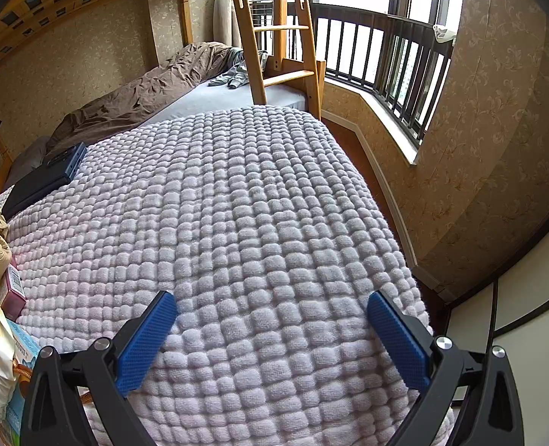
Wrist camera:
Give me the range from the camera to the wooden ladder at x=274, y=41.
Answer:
113.4 centimetres
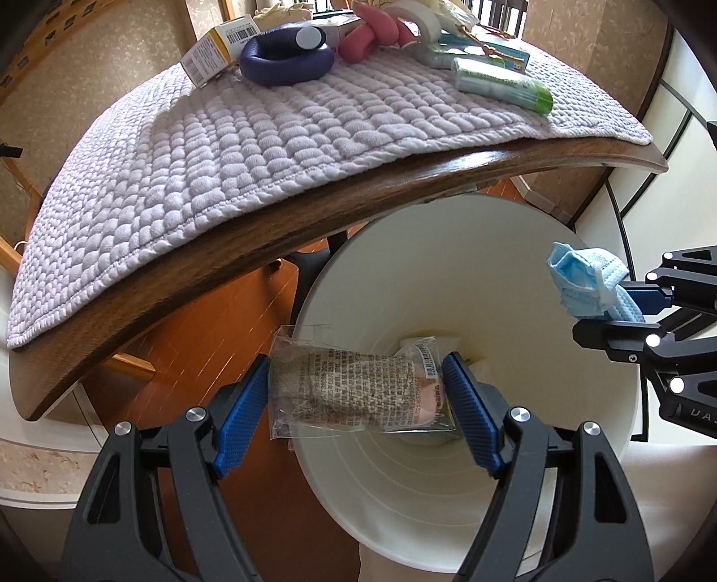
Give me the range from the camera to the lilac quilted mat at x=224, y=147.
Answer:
10.5 centimetres
